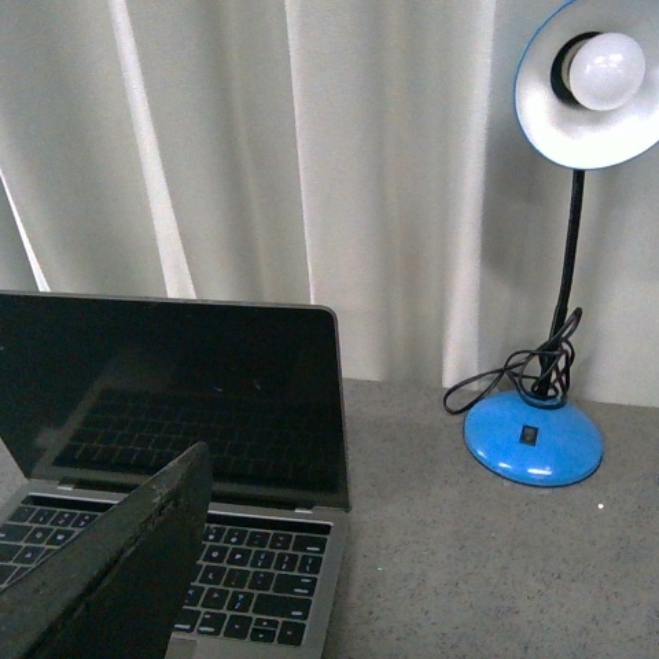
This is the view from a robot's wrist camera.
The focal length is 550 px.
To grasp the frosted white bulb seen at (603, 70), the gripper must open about 4.8 cm.
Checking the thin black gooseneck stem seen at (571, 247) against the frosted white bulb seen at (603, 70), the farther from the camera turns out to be the thin black gooseneck stem.
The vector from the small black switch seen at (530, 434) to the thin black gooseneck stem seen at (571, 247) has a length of 18.1 cm.
